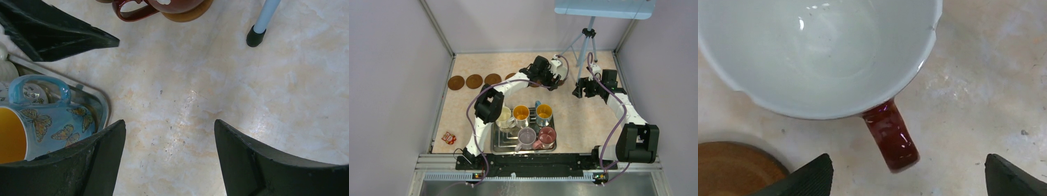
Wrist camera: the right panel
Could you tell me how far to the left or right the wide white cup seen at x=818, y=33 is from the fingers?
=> 2.4 inches to the left
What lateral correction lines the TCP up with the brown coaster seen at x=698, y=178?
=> 5.6 inches to the left
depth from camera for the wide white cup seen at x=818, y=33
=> About 8.0 inches
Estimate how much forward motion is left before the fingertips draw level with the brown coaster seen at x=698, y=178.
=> About 0.8 inches
